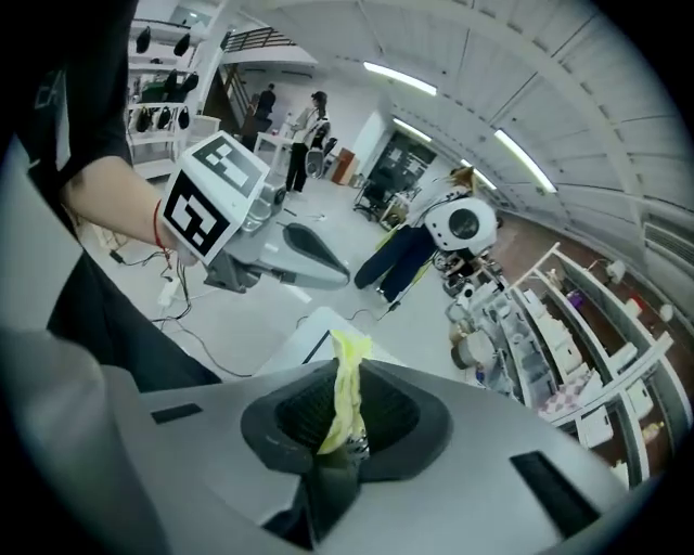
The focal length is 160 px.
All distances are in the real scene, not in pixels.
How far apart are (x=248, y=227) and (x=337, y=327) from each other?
26.4cm

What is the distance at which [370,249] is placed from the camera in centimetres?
258.7

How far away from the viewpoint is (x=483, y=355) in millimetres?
1394

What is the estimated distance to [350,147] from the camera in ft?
12.37

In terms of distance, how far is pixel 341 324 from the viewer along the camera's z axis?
0.34 m

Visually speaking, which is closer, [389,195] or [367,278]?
[367,278]

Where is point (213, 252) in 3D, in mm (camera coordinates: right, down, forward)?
(-112, -22, 111)

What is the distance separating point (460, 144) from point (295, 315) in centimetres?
539.9

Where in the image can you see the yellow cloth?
(349, 374)

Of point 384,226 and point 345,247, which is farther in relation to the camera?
point 384,226

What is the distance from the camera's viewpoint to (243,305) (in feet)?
3.54

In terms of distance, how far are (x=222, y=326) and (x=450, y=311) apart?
2.76m

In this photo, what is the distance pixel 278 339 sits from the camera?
1.06 metres

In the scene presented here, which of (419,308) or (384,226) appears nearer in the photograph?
(419,308)

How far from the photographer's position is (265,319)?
1101 mm

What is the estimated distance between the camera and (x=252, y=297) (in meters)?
1.15

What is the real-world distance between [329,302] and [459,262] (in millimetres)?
3085

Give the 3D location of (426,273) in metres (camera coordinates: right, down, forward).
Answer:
(1.484, -0.098, 2.996)
